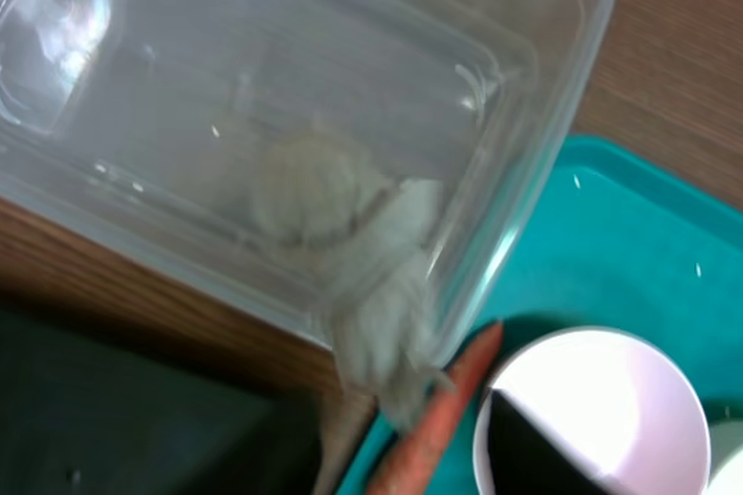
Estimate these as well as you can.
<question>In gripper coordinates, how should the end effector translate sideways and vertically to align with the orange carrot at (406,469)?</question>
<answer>0.004 m right; 0.140 m down</answer>
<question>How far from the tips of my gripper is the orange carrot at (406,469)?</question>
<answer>0.167 m</answer>
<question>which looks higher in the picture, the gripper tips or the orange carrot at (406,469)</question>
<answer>the gripper tips</answer>
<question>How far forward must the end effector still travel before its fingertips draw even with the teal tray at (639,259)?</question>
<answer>0.171 m</answer>
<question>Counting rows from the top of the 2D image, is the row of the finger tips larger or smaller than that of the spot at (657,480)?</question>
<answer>smaller</answer>
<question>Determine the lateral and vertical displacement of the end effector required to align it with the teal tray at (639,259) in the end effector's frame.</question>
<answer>0.146 m right; 0.054 m down</answer>
